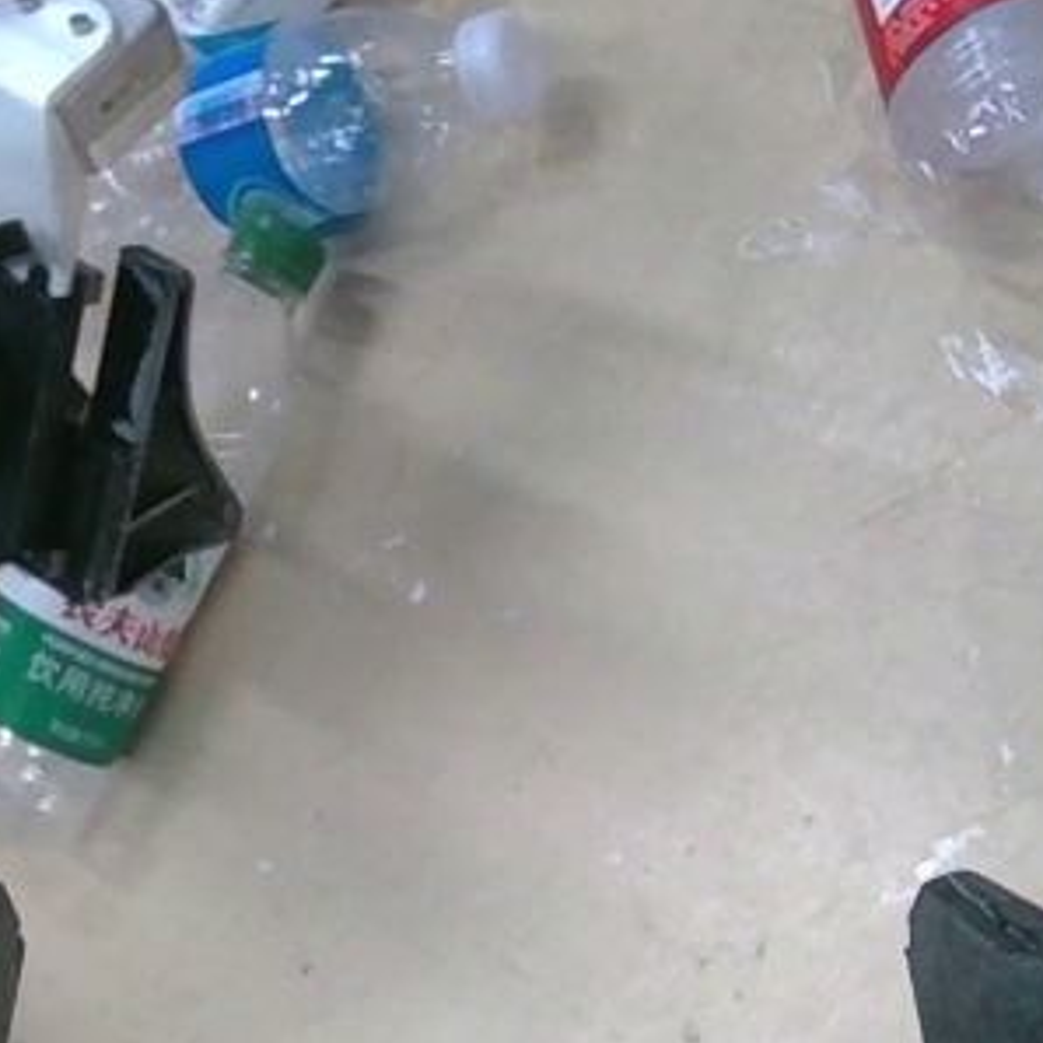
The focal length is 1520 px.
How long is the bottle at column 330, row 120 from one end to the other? Best guess, 12.2 centimetres.
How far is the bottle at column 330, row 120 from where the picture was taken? I'd estimate 49.7 centimetres.
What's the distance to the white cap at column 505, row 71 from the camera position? Somewhere near 50.1 centimetres.
